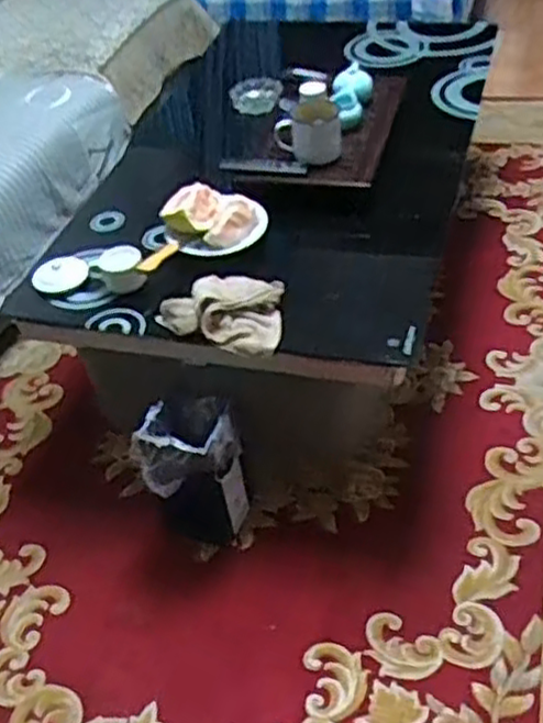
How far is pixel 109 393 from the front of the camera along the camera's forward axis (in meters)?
1.575

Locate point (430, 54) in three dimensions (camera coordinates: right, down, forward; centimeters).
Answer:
(36.2, -69.7, 183.0)

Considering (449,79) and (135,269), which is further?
(449,79)

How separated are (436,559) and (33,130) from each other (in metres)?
1.343

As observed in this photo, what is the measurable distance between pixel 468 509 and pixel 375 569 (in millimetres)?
246

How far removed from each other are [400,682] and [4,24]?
195.1 centimetres

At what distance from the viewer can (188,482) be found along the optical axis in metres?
1.420

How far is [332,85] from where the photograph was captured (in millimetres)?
1646

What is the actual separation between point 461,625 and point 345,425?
0.467 metres

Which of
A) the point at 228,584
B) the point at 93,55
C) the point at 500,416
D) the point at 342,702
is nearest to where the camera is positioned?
the point at 342,702

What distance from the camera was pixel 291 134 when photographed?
1.550m

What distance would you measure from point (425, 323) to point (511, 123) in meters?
0.925

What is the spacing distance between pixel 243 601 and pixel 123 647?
0.743 feet

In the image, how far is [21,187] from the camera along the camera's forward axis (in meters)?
1.829

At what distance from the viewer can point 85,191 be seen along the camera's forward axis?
2.027 metres

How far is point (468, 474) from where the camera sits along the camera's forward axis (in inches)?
64.40

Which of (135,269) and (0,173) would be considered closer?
(135,269)

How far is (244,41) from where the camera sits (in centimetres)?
257.3

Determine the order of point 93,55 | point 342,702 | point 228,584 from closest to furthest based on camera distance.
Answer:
point 342,702 < point 228,584 < point 93,55

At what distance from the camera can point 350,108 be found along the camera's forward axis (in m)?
1.640

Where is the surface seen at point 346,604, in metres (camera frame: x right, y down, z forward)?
(0.138, 0.447, 1.422)

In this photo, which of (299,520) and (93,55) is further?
(93,55)

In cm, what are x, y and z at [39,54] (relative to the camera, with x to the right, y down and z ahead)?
(-59.2, -78.1, 208.2)
